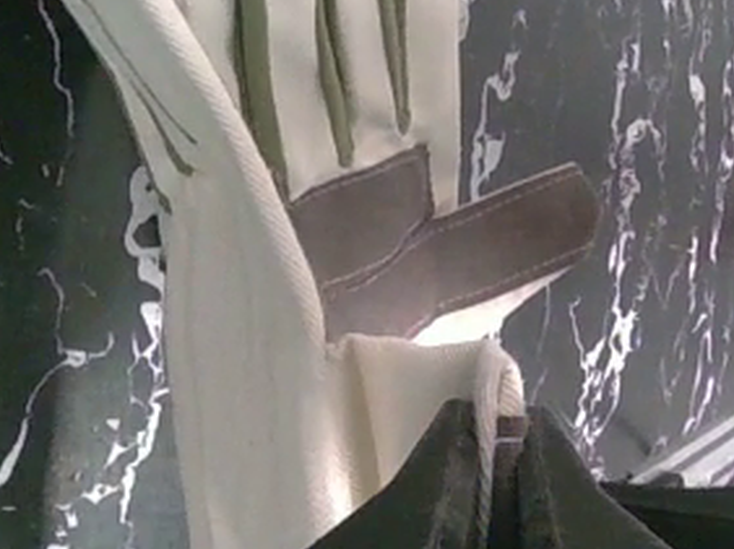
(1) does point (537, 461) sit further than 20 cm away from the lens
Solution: no
